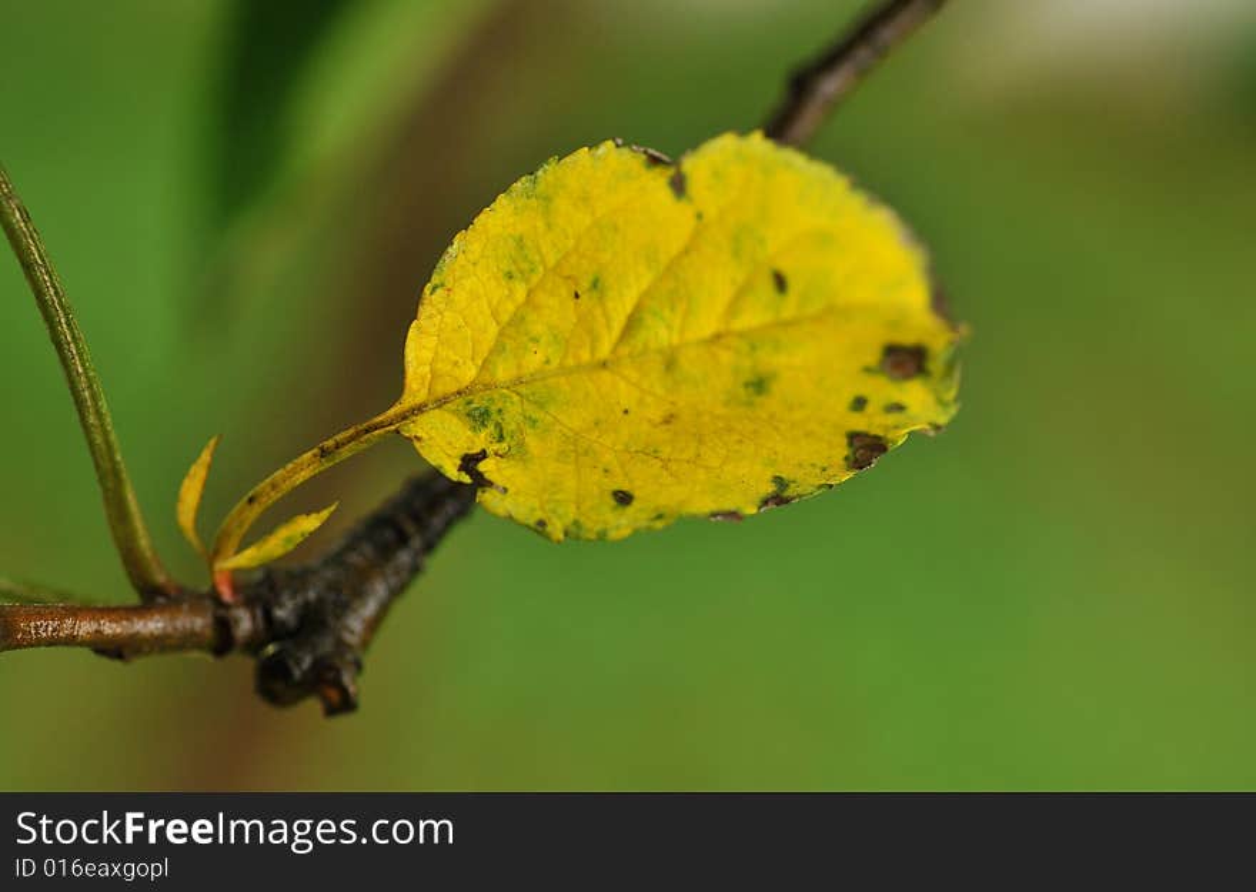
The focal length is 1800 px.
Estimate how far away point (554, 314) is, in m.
0.116
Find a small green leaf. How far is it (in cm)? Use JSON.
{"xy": [277, 541], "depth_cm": 12.4}
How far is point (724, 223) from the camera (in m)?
0.109
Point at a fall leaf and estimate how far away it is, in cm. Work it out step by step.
Pixel: (664, 344)
Edges: (224, 521), (932, 287)
Size in pixels = √((932 − 224)² + (521 − 287)²) = 746 px
Real size ≈ 4.7 cm
Distance = focal length × real size / size in pixels = 1800 × 4.7 / 746 = 11.3 cm
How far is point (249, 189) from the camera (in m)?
0.185
